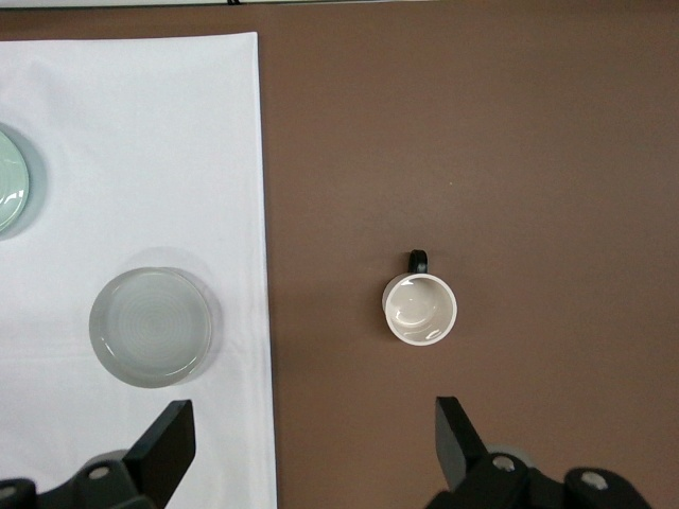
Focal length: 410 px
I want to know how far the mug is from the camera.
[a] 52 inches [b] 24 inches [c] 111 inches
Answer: [b] 24 inches
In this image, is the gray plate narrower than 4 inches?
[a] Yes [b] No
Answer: [b] No
